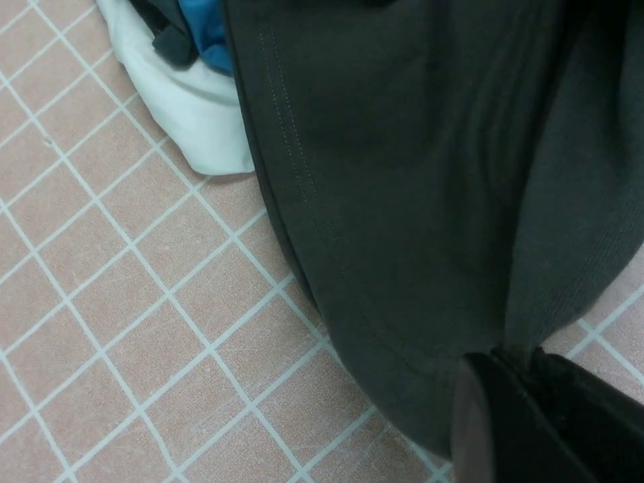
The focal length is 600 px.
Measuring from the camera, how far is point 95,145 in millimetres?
369

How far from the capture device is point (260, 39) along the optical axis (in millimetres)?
348

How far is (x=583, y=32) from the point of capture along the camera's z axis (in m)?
0.32

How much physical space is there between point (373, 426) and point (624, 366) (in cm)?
11.5

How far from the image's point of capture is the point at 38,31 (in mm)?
407

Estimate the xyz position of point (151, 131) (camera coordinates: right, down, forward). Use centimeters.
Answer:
(-10.4, -6.7, 36.5)

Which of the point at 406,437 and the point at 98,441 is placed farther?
the point at 98,441

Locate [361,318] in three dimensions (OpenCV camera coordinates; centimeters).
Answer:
(1.9, 3.7, 29.2)

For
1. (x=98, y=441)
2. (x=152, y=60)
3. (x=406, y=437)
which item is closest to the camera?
(x=406, y=437)

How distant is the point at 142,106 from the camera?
372 millimetres

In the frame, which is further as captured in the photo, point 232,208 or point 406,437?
point 232,208

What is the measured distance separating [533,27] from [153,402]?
27.7 centimetres

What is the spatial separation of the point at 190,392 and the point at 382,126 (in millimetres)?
172

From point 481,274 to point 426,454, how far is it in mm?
87

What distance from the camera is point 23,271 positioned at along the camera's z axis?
1.149 ft

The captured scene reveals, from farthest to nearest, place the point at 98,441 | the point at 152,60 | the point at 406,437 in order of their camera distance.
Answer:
the point at 152,60 → the point at 98,441 → the point at 406,437

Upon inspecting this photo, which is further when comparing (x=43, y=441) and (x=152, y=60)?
(x=152, y=60)

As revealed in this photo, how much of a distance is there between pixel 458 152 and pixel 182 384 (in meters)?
0.19

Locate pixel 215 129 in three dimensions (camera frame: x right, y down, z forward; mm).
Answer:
(-62, -64, 347)

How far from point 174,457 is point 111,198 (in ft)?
0.51

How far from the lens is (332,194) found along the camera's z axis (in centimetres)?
31.9

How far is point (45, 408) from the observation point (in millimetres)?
321

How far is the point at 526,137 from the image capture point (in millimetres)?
308
